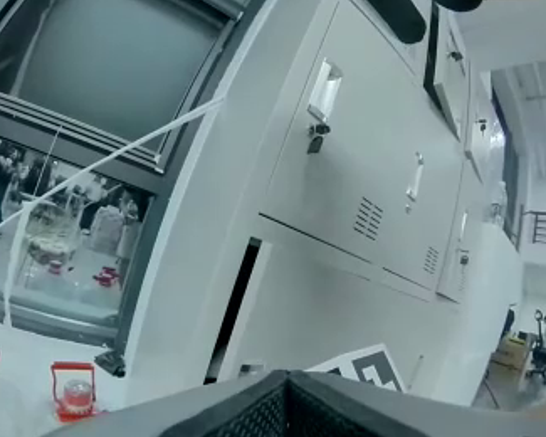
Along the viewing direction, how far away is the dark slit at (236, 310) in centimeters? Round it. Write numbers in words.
Thirty-one centimetres
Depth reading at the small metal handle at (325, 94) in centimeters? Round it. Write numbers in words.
Thirty-seven centimetres
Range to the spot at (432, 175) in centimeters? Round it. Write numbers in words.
Fifty-six centimetres
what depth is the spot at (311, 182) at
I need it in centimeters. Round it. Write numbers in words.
Thirty-six centimetres
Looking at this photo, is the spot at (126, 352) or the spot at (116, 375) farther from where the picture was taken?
The spot at (126, 352)
